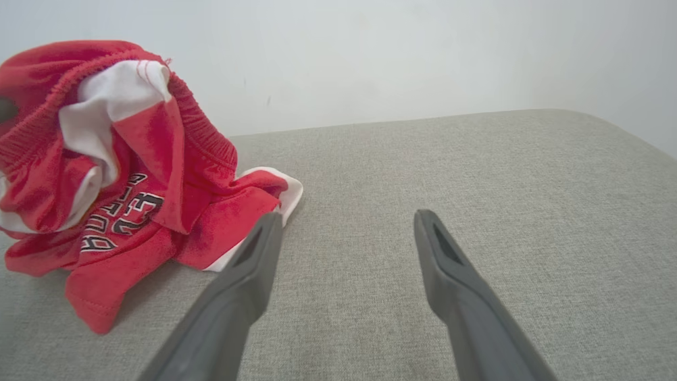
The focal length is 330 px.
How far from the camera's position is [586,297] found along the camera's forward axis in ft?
0.590

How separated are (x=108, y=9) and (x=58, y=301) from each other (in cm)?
51.9

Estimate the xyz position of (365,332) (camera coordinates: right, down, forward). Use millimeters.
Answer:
(15, 80, 180)

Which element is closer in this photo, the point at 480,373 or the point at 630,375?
the point at 480,373

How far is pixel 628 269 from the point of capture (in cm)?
19.2

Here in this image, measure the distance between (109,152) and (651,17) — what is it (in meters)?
0.771

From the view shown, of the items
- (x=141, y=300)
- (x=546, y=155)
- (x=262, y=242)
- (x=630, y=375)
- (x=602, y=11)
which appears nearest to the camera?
(x=262, y=242)

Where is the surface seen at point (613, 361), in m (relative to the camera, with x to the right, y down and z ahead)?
(0.140, 0.087, 0.151)

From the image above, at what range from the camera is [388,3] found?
1.756 ft

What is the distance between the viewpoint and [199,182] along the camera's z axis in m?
0.212

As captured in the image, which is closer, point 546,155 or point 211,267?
point 211,267

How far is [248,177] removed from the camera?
235mm

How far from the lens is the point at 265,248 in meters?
0.095

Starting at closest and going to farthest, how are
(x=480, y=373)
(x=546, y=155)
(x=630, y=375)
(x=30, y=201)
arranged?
(x=480, y=373)
(x=630, y=375)
(x=30, y=201)
(x=546, y=155)

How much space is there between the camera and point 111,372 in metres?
0.180

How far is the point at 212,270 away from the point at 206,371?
170 millimetres

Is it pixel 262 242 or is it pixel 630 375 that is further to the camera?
pixel 630 375

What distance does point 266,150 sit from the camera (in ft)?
1.299

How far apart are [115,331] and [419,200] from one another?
0.228m

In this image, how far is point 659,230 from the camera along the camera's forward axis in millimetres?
218

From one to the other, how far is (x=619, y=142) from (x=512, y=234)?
242 millimetres

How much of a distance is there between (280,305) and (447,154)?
22.8 cm

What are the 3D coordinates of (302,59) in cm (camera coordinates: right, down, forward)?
(-5.9, -22.0, 58.0)
